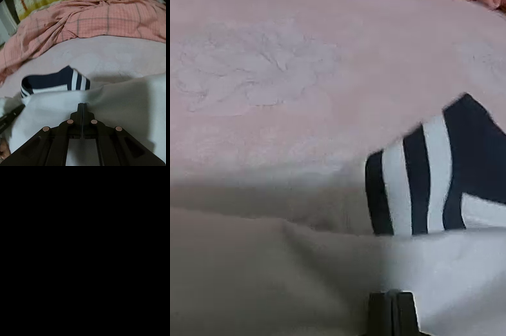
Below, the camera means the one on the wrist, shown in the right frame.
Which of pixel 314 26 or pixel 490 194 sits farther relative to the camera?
pixel 314 26

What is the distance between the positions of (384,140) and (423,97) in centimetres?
4.3

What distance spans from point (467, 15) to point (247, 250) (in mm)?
254

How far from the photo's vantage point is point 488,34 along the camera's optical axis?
271mm

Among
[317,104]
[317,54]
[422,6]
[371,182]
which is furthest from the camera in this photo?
[422,6]

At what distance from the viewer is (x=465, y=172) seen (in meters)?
0.145

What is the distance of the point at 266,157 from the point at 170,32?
99 mm

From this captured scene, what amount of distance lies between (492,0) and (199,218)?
31.2 cm

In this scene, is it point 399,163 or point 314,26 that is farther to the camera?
point 314,26

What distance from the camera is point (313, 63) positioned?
0.188 meters

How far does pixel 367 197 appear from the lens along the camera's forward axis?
0.141 metres

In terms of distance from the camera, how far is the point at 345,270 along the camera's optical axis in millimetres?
124

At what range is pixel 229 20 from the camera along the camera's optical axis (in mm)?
200

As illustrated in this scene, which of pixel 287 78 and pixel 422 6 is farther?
pixel 422 6

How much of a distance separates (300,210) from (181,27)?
0.407ft

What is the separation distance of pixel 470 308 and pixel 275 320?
0.062 metres

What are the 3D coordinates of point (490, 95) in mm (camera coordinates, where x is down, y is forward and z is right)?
(-42, 210, 85)

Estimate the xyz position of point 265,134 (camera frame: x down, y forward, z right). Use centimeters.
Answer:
(-1.4, 15.3, -2.8)

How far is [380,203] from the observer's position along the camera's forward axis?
0.138 metres

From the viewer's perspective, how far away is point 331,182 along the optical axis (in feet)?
0.476

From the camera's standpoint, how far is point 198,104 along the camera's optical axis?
15.5 cm

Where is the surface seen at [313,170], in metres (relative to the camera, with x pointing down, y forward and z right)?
(0.001, 0.146, -0.009)

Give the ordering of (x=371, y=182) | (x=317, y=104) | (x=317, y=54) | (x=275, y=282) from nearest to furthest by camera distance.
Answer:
1. (x=275, y=282)
2. (x=371, y=182)
3. (x=317, y=104)
4. (x=317, y=54)
